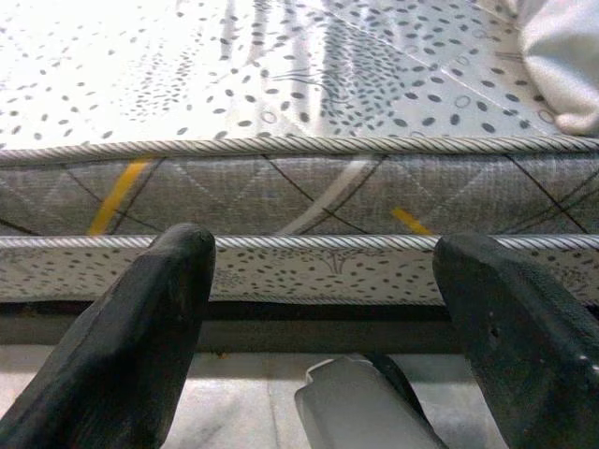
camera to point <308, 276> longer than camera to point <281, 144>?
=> yes
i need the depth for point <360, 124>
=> 22.3 centimeters
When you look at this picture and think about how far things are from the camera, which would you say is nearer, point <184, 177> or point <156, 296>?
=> point <156, 296>
